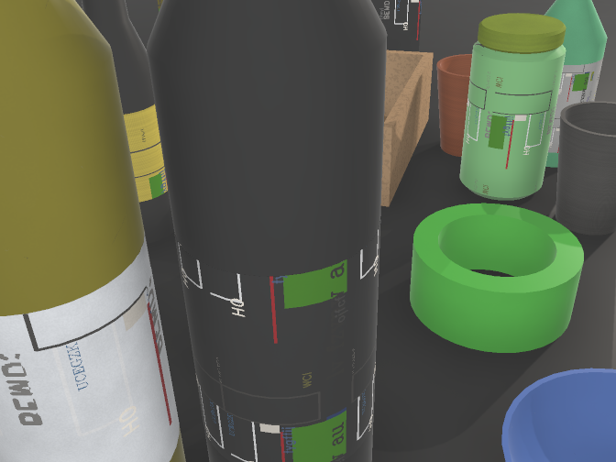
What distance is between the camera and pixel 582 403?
0.385 metres

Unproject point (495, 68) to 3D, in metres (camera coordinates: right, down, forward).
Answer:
(0.148, -0.128, 0.547)

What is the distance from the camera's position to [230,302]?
0.266m

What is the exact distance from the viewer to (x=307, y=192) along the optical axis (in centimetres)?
23.9

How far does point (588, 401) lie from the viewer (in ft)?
1.263

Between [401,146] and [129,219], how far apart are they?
39.6 cm

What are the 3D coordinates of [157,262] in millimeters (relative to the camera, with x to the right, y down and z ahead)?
(-120, 25, 539)

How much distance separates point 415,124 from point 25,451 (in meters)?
0.502

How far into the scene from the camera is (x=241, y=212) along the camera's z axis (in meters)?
0.242

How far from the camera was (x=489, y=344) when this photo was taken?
1.447 ft

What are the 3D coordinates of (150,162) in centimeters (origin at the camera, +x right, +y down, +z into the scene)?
(-12.4, -5.4, 53.1)

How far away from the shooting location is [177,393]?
417 millimetres

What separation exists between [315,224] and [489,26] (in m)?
0.373

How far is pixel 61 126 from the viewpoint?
0.711 feet

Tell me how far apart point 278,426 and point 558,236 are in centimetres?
26.2

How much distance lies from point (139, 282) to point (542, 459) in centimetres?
23.2

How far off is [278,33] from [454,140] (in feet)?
1.598

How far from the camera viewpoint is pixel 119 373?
0.899 ft
